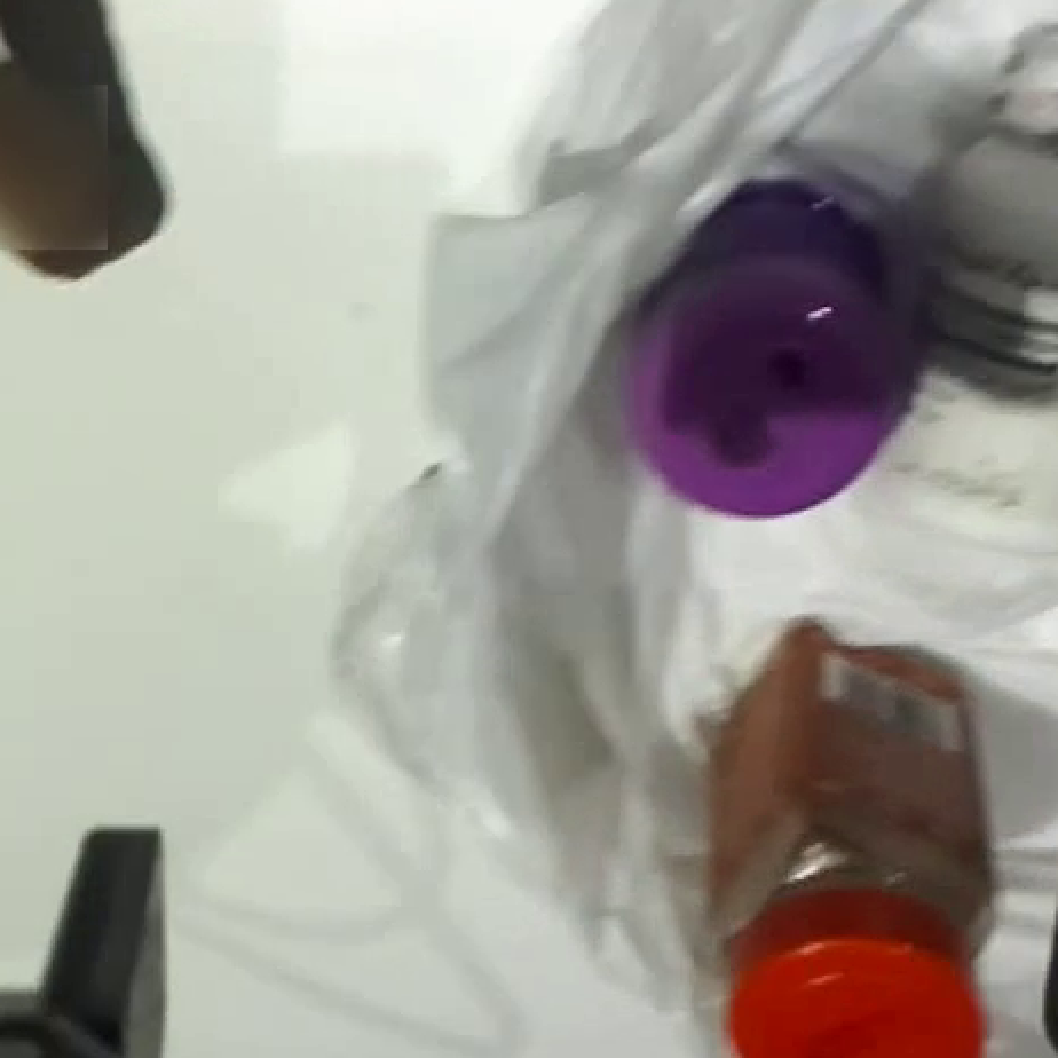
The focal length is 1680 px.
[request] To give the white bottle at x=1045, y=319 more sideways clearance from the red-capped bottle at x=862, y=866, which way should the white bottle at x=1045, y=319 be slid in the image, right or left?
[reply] right
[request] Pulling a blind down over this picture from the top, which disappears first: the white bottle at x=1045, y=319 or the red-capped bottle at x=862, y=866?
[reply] the white bottle
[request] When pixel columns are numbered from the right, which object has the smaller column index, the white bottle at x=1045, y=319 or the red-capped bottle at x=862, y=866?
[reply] the white bottle
